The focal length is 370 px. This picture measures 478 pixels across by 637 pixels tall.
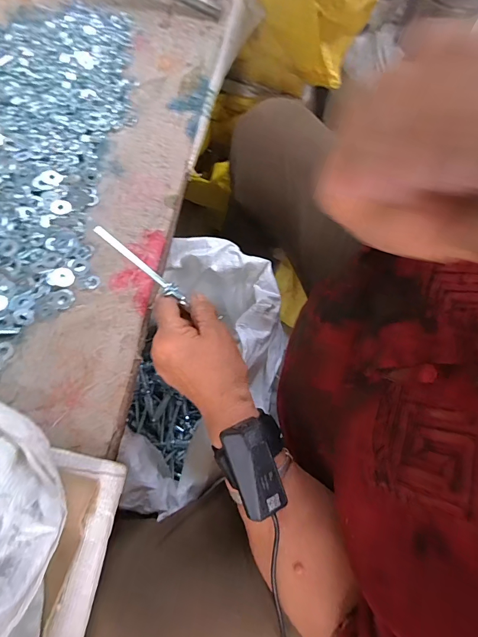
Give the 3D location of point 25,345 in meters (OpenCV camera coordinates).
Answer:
(-0.200, 0.025, 0.349)

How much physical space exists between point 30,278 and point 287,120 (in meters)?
0.364

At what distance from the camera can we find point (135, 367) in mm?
354

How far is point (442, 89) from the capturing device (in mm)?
117

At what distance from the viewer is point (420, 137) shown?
0.405ft

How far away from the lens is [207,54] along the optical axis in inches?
18.96

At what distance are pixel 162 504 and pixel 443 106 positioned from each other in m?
0.395

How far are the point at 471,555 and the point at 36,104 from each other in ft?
1.808

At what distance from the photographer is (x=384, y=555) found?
21.2 cm

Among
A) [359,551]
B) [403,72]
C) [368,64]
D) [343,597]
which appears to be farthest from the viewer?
[368,64]

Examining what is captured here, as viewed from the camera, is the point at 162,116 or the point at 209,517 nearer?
the point at 209,517

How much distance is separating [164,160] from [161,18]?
0.843 ft

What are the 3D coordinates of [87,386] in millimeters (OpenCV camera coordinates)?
(-137, 61, 336)

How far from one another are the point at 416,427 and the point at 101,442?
252mm

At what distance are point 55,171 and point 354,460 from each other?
412mm

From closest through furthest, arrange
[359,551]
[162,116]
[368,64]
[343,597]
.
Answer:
[359,551] < [343,597] < [162,116] < [368,64]

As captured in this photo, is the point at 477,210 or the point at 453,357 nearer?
the point at 477,210

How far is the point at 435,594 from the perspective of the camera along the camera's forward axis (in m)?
0.184

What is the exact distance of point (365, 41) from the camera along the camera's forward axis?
0.762 meters

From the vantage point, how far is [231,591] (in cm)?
31.4

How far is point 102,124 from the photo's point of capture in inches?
17.27

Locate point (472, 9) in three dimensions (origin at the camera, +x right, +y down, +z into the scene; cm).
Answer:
(40.1, -52.9, 63.6)

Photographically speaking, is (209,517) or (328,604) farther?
(209,517)
